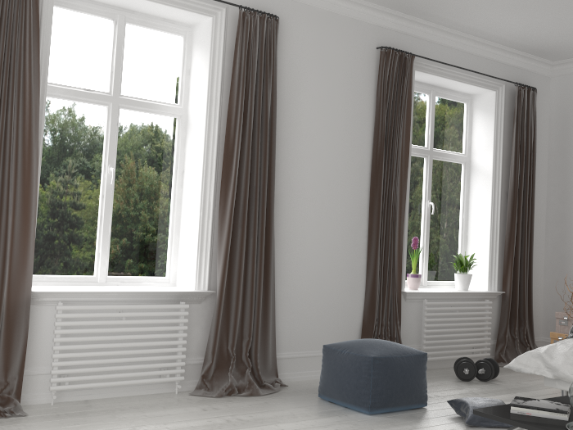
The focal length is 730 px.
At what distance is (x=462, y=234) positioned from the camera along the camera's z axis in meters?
7.15

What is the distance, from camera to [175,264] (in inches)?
209

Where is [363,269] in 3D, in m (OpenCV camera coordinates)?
(0.64, 0.44, 5.95)

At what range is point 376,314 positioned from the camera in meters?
5.90

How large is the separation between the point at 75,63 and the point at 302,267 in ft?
7.24

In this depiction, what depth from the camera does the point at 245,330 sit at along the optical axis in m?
5.11

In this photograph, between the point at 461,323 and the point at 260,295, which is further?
the point at 461,323

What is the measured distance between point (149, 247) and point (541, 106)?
438 centimetres

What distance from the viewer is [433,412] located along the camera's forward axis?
15.5 ft

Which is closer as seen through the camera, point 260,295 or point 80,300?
point 80,300

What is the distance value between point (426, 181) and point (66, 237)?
345 cm

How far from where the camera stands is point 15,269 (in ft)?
13.8

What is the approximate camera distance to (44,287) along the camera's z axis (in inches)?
183

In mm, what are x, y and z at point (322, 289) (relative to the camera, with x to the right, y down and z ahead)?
(280, 583, 5701)

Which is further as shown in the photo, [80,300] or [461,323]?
[461,323]

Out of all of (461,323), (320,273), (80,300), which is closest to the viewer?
(80,300)

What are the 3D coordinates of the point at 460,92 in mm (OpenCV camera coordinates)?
(1722, -1215, 7108)

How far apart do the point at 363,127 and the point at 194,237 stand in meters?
1.75

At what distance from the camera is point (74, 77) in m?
4.90

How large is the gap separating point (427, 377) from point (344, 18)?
3.01 meters

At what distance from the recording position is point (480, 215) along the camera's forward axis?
7.05 metres

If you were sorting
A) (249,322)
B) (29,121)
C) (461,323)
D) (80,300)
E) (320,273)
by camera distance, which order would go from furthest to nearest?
(461,323) → (320,273) → (249,322) → (80,300) → (29,121)

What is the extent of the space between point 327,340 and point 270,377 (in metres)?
0.66
